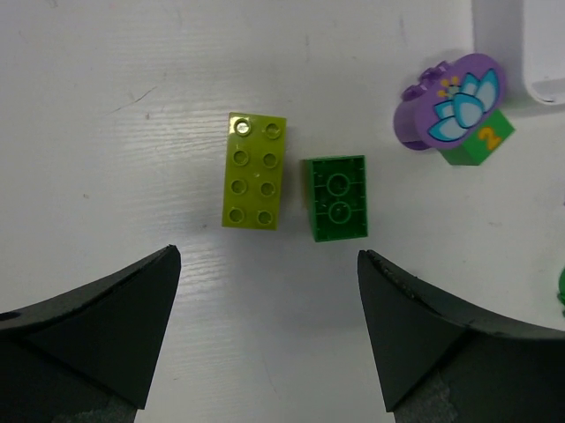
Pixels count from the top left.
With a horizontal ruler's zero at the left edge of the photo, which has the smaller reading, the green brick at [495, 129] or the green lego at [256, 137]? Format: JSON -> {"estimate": "the green lego"}
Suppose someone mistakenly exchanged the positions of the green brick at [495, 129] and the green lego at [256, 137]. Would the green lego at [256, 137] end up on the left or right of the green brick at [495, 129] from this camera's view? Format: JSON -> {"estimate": "right"}
